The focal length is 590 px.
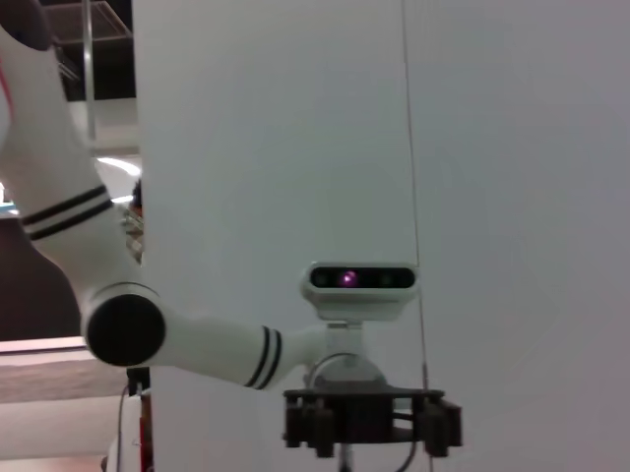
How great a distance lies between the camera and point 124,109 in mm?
4879

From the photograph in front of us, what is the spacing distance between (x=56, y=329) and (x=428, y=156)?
11.901 ft

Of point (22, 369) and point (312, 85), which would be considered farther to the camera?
point (22, 369)

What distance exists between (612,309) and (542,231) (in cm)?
13.8

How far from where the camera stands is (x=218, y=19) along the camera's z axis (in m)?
0.881

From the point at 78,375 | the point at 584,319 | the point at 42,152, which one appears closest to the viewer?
the point at 42,152

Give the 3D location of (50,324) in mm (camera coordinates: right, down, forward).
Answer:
(-1748, 564, 3880)

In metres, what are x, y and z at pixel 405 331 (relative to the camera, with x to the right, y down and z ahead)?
(0.118, 0.134, 0.844)

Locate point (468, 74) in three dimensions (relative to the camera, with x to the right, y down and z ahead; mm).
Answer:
(203, -227, 833)

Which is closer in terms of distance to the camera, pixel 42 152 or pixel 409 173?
pixel 42 152

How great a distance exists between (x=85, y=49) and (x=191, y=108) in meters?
4.131

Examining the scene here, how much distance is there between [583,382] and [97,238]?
2.126ft

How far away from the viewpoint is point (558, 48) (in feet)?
2.700

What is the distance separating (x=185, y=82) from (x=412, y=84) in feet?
1.091

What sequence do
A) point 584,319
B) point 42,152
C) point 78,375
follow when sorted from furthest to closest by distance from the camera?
point 78,375 → point 584,319 → point 42,152

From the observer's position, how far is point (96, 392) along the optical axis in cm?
384.8

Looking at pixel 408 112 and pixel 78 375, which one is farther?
pixel 78 375

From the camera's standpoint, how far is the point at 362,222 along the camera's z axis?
849 mm

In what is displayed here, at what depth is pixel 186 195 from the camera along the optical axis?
2.882ft

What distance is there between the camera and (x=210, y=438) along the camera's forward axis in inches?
33.54

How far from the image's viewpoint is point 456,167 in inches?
32.89

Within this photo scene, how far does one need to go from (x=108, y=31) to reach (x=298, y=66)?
160.21 inches

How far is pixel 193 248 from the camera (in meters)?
0.873
